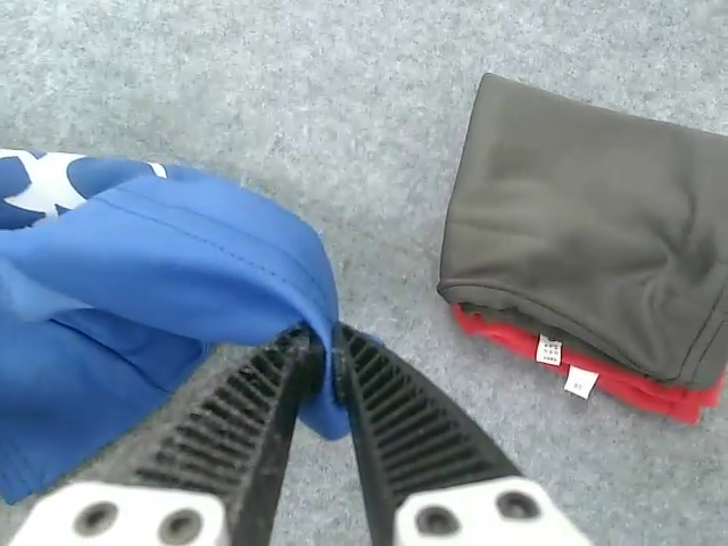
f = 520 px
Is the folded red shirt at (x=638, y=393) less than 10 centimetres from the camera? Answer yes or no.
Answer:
No.
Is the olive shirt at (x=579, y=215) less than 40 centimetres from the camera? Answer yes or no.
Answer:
Yes.
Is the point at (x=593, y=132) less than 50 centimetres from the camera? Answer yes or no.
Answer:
Yes.
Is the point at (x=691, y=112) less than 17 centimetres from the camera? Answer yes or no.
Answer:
No.
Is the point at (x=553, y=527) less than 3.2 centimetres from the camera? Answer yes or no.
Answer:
No.
